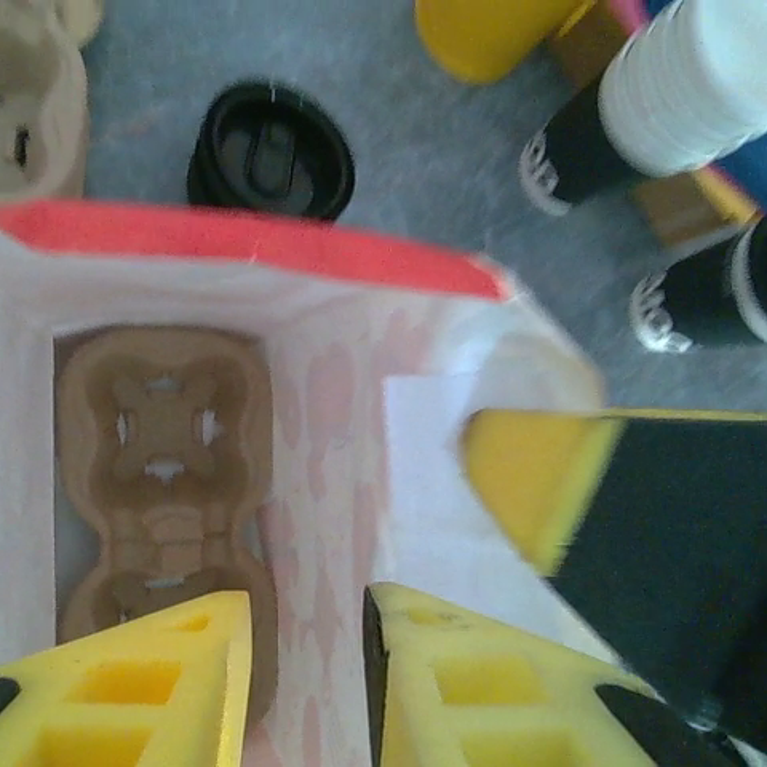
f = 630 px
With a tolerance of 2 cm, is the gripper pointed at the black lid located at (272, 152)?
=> No
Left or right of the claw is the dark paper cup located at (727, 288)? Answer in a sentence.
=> That's right.
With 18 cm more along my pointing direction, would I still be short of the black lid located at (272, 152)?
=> Yes
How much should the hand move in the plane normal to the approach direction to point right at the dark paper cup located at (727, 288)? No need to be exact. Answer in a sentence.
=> It's 27 cm right and 5 cm down in the gripper's frame.
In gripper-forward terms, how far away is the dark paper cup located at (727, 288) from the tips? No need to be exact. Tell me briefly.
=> Around 32 cm to go.
